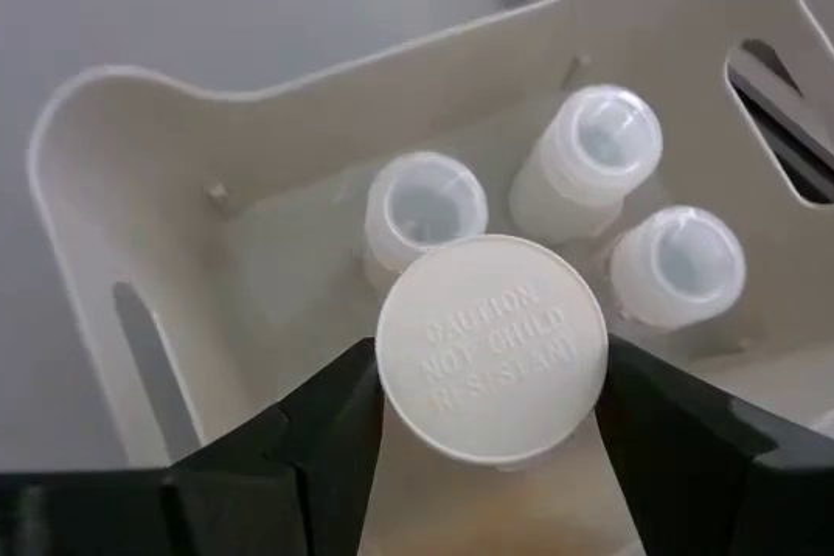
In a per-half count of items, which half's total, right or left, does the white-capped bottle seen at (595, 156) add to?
right

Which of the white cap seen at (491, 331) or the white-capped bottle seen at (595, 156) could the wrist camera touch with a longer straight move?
the white-capped bottle

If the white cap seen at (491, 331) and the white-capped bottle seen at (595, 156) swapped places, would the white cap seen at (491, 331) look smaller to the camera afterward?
yes

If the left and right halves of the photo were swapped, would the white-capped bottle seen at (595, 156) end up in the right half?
no

